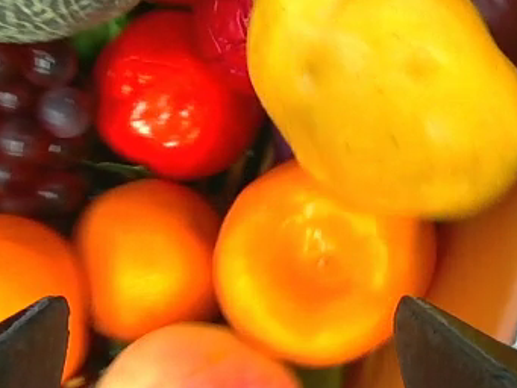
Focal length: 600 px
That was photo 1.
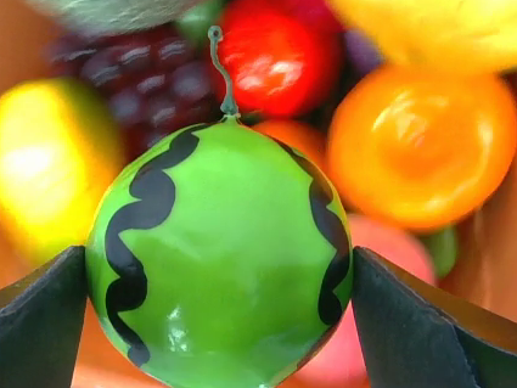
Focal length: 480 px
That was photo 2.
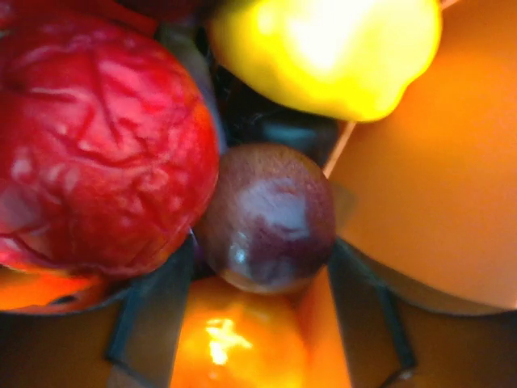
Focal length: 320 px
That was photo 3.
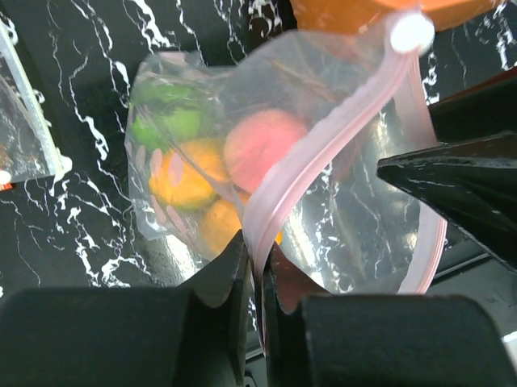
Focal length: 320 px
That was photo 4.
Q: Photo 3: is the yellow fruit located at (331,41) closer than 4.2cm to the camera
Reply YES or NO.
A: NO
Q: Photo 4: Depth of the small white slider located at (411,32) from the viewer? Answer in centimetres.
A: Somewhere near 13.5cm.
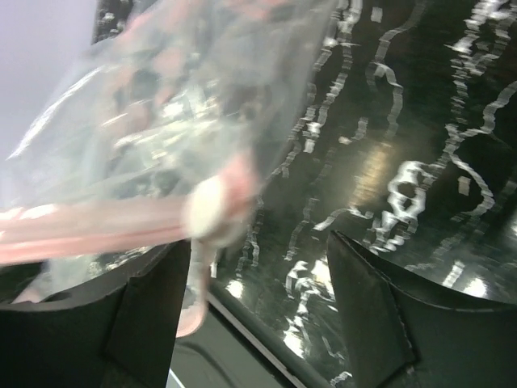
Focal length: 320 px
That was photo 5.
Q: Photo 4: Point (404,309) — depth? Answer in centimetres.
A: 3.4cm, roughly.
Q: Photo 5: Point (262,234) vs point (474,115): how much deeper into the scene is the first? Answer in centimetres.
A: Depth difference is 11.2cm.
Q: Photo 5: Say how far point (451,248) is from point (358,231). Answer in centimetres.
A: My estimate is 6.6cm.
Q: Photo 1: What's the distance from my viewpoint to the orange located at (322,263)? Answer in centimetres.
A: 21.1cm from the camera.
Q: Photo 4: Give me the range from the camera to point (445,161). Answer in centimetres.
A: Around 12.8cm.
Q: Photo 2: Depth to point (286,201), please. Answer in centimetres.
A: I'd say 12.0cm.
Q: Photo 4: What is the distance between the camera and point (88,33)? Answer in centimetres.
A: Estimated at 35.8cm.
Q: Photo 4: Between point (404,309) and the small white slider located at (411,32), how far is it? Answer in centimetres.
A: Looks like 14.0cm.
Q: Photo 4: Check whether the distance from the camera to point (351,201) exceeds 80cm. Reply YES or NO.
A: NO
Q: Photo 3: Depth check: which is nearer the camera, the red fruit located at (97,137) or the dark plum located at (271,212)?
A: Should be the red fruit.
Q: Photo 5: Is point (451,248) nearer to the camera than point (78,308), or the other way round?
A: The closer one is point (78,308).
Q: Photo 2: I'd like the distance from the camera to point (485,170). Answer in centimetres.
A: The depth is 21.0cm.
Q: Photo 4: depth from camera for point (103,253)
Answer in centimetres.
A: That's 38.4cm.
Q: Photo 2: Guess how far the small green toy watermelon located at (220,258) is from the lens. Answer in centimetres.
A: Maybe 11.3cm.
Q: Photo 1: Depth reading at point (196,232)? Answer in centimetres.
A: It's 24.5cm away.
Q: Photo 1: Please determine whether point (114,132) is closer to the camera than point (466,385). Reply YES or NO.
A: NO
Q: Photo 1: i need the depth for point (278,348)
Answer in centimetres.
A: Approximately 21.3cm.
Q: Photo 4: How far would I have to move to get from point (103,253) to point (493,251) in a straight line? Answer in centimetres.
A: Approximately 38.8cm.
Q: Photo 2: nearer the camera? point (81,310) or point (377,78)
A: Should be point (81,310).
